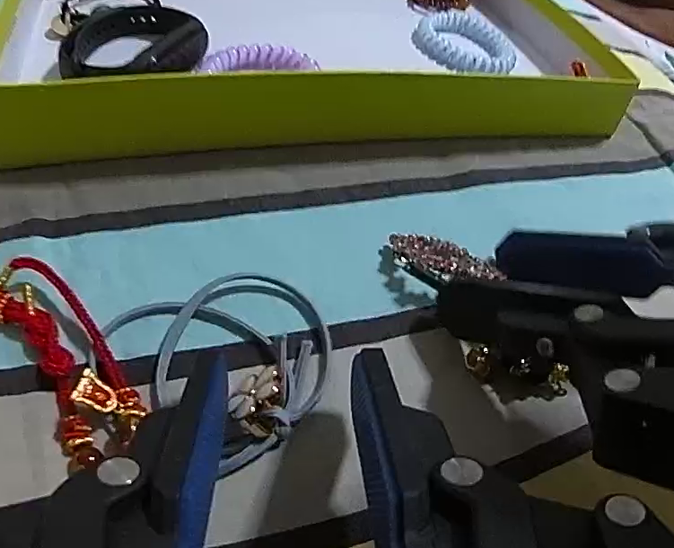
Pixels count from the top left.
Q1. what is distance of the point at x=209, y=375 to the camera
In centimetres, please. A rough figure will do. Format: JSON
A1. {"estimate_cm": 10}

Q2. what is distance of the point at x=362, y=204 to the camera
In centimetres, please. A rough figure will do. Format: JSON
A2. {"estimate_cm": 18}

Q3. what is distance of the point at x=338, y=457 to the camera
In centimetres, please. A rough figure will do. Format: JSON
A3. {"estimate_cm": 13}

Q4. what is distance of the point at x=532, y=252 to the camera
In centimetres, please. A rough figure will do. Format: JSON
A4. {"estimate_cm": 17}

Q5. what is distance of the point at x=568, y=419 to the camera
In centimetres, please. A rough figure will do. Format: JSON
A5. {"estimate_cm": 15}

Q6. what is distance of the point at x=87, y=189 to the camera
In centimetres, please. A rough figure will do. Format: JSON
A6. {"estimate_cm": 16}

